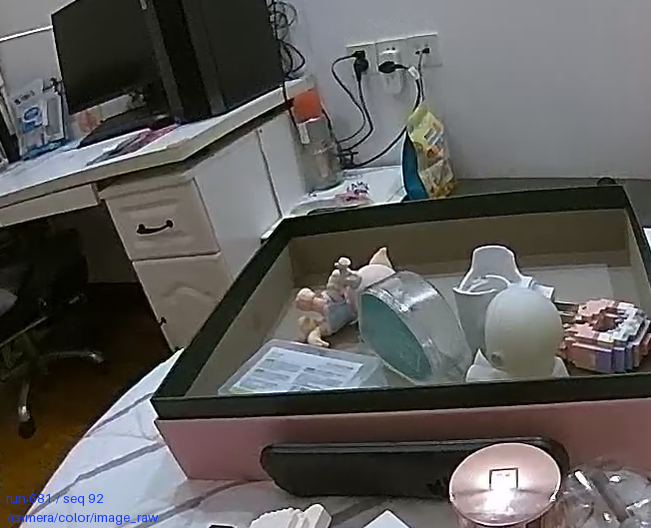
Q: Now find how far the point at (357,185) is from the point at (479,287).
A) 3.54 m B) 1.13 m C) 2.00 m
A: B
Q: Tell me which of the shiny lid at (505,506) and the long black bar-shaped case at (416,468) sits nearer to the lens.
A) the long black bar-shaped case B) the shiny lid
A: B
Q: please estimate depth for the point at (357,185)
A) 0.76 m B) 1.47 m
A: B
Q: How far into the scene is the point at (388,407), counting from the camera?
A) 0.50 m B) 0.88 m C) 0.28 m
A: C
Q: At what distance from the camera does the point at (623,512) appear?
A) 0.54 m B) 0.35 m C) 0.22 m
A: C
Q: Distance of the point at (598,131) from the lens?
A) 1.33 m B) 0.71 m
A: A
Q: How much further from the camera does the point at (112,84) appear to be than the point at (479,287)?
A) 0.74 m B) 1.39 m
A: B
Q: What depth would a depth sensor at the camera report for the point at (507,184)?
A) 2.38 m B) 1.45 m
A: B
